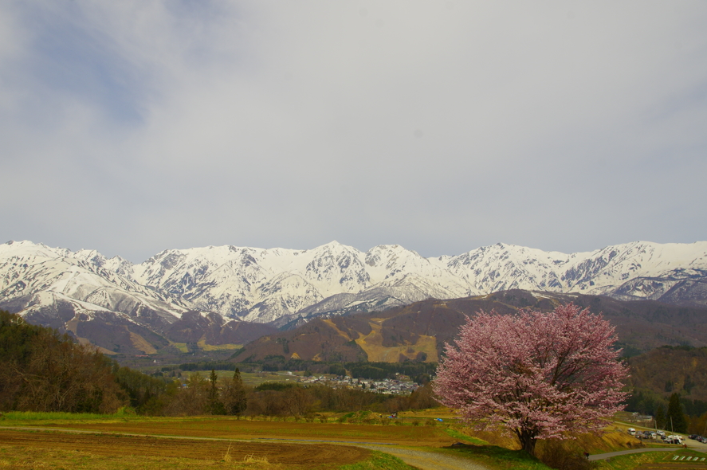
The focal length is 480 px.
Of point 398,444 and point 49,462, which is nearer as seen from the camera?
point 49,462

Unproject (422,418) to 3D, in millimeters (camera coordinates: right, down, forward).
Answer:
(10604, 28574, 74439)

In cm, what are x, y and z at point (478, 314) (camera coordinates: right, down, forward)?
(990, 632, 3824)

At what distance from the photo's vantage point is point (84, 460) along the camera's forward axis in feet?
68.7

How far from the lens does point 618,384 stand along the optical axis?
31817 mm

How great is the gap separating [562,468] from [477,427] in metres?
5.86

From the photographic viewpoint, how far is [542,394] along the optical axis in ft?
98.5

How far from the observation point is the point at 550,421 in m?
29.1

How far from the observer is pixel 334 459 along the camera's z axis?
82.9 feet

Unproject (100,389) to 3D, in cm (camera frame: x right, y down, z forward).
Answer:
(-4049, 2491, 7532)

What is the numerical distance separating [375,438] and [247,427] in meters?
15.2

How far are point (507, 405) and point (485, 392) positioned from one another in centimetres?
156

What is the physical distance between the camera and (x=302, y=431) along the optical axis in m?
51.7

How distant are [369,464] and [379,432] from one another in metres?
31.6

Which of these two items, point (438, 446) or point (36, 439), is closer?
point (36, 439)

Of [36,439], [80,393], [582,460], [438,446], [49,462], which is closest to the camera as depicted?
[49,462]

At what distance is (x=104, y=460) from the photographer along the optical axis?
2137 cm

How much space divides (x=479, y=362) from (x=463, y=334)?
4.24 m

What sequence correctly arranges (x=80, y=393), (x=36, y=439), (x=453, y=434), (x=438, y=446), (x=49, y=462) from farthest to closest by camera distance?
1. (x=80, y=393)
2. (x=453, y=434)
3. (x=438, y=446)
4. (x=36, y=439)
5. (x=49, y=462)

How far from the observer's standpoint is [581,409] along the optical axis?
30162 mm

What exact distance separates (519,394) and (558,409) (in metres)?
2.39

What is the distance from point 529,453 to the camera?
3185 cm

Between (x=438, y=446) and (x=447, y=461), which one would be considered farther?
(x=438, y=446)
